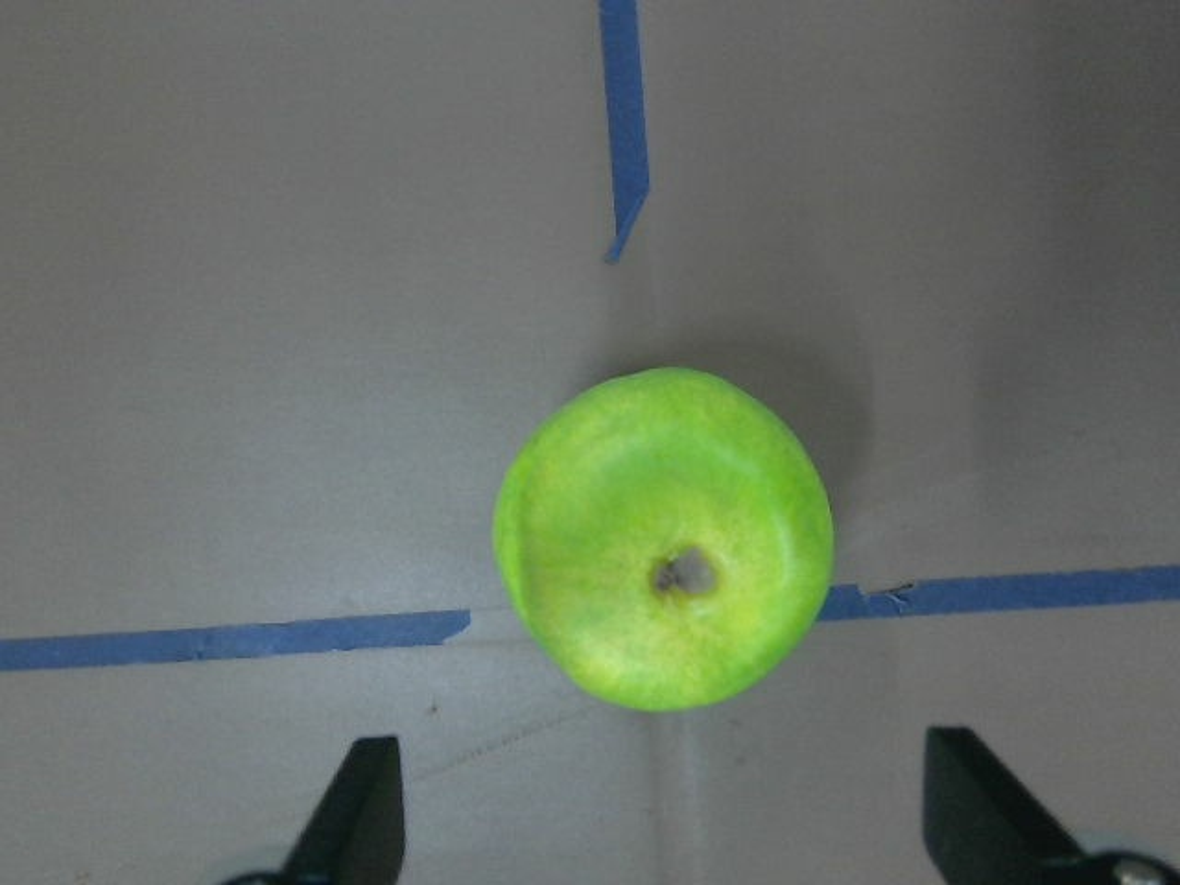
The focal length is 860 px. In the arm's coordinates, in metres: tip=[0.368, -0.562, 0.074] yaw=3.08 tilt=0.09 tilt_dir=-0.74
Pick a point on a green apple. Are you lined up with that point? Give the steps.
Green apple: pixel (660, 530)
Spot straight below the gripper: (659, 702)
Gap right in the picture ~ 0.001 m
Gap up in the picture ~ 0.039 m
Picture right, in the arm's axes = (cos(yaw), sin(yaw)) = (cos(3.08), sin(3.08)) = (-0.998, 0.062)
Picture up, in the arm's axes = (-sin(yaw), cos(yaw)) = (-0.062, -0.998)
Move = gap right * picture right + gap up * picture up = 0.001 * (-0.998, 0.062) + 0.039 * (-0.062, -0.998) = (-0.003, -0.039) m
New position = tip + move = (0.368, -0.562) + (-0.003, -0.039) = (0.365, -0.601) m
Distance to move = sqrt((-0.003)**2 + (-0.039)**2) = 0.039 m
Lined up (within 0.02 m)? 0.039 >= 0.02, so no
